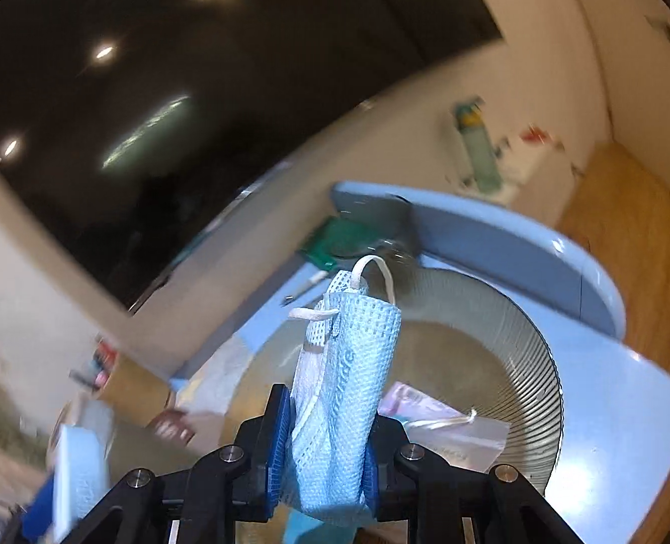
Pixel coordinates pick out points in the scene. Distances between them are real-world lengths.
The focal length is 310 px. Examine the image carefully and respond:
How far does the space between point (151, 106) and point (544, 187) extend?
3.481 feet

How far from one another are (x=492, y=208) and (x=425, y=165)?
0.449 metres

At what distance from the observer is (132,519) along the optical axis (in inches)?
1.65

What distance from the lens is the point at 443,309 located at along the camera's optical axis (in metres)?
0.287

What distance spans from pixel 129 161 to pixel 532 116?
1.228 m

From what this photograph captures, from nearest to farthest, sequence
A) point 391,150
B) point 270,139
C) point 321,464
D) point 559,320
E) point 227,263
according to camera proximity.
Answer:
1. point 321,464
2. point 559,320
3. point 270,139
4. point 227,263
5. point 391,150

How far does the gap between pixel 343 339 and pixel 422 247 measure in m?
0.322

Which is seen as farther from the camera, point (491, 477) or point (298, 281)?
point (298, 281)

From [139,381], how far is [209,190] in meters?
0.309

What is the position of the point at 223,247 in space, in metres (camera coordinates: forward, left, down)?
(0.497, 0.185, -0.044)

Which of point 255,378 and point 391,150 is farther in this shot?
point 391,150

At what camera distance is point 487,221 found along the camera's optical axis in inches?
10.71

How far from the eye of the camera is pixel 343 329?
0.323ft

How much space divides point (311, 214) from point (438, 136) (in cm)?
38.9

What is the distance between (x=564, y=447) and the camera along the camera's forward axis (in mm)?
167

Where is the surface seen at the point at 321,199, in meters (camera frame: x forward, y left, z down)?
(0.567, 0.023, -0.136)

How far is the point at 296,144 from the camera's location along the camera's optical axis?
401 mm

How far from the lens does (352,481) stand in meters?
0.080

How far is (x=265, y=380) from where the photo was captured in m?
0.290

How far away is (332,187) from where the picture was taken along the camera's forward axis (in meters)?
0.513

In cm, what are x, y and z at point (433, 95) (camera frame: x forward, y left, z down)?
(62.3, -23.5, -42.5)

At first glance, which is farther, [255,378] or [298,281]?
[298,281]

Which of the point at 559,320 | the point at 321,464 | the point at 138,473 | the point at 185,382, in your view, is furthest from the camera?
the point at 185,382
